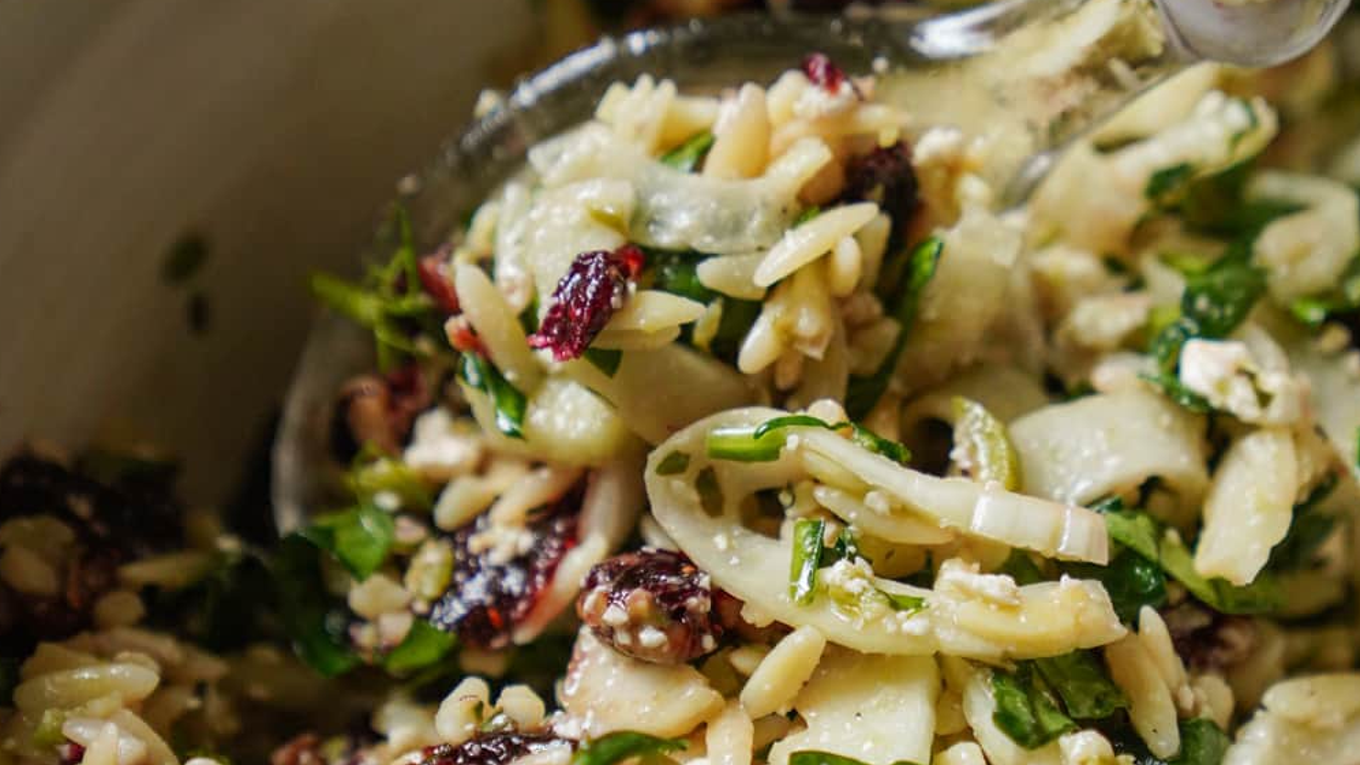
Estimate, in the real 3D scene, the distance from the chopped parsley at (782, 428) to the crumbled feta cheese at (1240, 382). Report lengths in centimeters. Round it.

4 cm

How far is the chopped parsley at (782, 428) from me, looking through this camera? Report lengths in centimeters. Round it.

23 cm

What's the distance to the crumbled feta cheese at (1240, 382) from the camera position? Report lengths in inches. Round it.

9 in

